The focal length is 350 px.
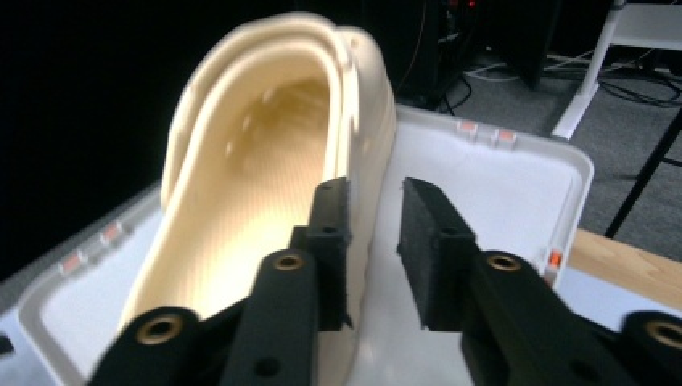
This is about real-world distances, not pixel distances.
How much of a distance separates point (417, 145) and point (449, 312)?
0.619 ft

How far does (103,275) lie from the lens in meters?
0.214

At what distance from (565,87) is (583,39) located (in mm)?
214

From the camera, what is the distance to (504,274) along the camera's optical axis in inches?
2.55

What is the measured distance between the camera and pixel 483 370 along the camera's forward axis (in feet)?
0.211

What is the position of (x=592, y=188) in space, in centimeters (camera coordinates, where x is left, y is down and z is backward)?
(-87.7, -1.3, -120.6)

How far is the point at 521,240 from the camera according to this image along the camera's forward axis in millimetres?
184

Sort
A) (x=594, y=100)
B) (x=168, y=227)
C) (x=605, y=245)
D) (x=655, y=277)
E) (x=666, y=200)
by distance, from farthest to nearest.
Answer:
(x=594, y=100), (x=666, y=200), (x=605, y=245), (x=655, y=277), (x=168, y=227)

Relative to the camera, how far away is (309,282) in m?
0.068

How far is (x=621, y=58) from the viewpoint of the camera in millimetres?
1618

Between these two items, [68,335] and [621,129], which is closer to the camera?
[68,335]

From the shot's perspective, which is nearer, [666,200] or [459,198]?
[459,198]

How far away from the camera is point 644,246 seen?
102.2cm

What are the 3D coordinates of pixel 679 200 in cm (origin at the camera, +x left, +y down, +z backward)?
(-108.4, 2.4, -111.1)

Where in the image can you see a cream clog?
[258, 151]

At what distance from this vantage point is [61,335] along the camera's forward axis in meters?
0.192

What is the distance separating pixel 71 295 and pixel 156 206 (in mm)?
73

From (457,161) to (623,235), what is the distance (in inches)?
45.04
